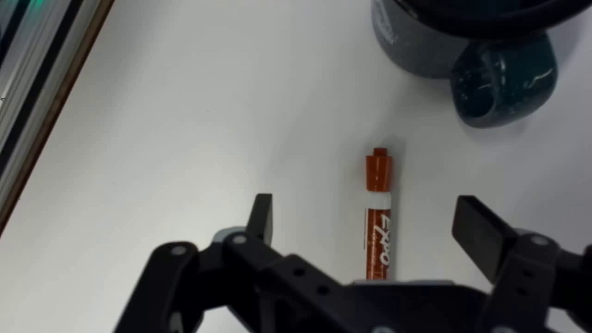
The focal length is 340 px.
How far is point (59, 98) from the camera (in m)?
0.276
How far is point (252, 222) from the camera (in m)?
0.129
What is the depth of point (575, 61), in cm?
21.3
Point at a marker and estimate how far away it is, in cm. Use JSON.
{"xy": [379, 161], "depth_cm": 22.7}
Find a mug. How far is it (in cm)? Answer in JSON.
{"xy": [500, 60], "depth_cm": 14.6}
